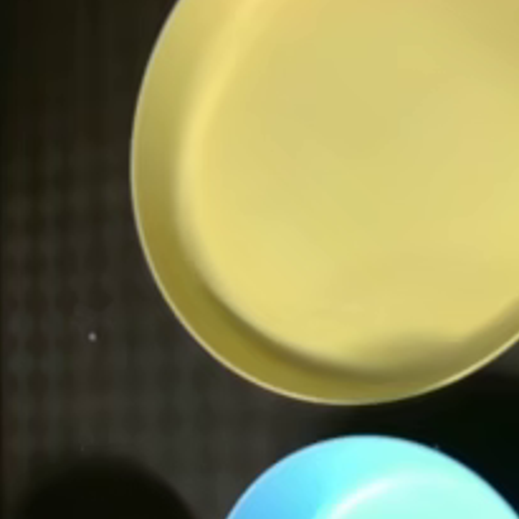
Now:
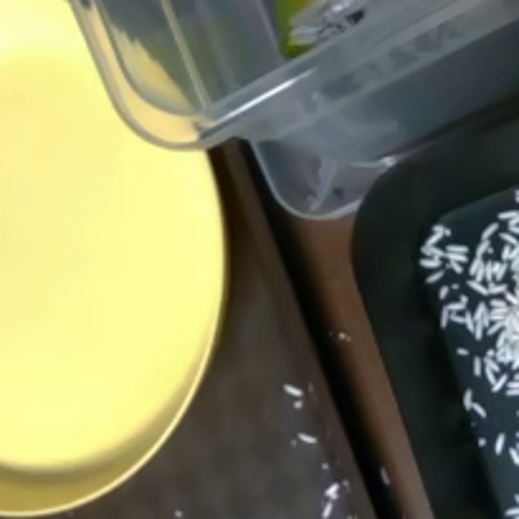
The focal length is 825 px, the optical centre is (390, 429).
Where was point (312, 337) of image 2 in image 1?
out of view
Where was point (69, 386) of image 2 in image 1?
[369, 284]
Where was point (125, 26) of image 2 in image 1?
out of view
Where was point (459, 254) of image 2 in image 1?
out of view
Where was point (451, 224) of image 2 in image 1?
out of view
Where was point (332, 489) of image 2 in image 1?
out of view
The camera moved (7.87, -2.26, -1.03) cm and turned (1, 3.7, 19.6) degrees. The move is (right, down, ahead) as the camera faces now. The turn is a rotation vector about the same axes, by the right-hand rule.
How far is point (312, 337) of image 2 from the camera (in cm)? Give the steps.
In image 1: out of view, so can't triangulate
Depth by eye ≈ 28.0 cm
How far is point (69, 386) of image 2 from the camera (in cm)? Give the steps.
In image 1: (369, 284)
Lens distortion: small
Corrected for the turn = (369, 284) rotated by (-1, -3.7, -19.6) degrees = (271, 322)
Shift in x = 271 - 69 = 202 px
Pixels from centre = 271 - 390 = -119 px
Depth = (focal length · move right - pixels from centre · move ahead) / shift = (825 · 7.87 - (-119) · (-1.03)) / 202 = (6492.75 - 122.57) / 202 = 6370.18 / 202 = 31.5 cm
